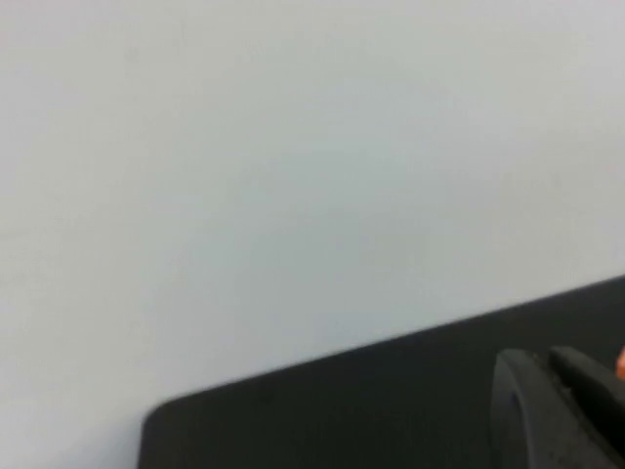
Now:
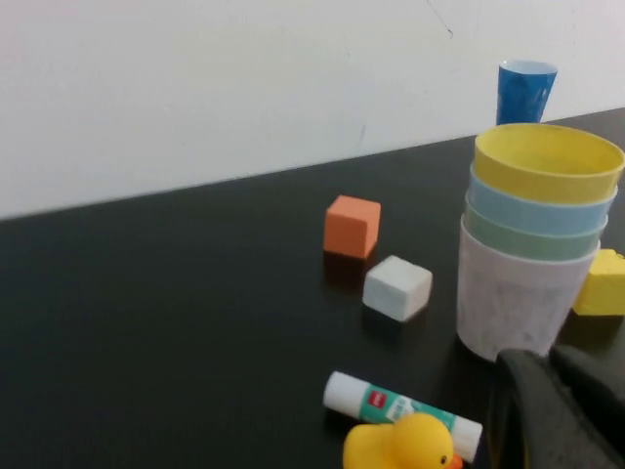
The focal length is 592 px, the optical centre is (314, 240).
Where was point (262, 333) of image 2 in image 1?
out of view
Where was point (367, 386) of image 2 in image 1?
out of view
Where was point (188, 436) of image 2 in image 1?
out of view
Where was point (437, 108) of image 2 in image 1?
out of view
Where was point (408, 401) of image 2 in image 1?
out of view
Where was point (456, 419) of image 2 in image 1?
out of view
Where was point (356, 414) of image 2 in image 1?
out of view
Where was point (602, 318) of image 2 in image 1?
out of view
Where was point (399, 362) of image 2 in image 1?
out of view
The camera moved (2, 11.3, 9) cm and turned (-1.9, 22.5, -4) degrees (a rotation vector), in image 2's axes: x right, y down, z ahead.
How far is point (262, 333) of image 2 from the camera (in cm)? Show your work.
In image 1: out of view, so can't triangulate
Depth ~ 39.3 cm
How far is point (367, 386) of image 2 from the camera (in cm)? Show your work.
In image 1: out of view, so can't triangulate
Depth ~ 32.8 cm
